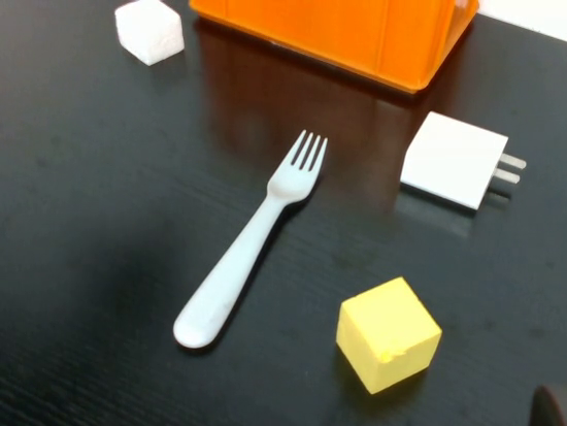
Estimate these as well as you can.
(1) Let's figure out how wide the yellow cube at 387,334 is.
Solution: about 4.8 cm
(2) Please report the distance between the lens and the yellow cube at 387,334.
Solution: about 28.6 cm
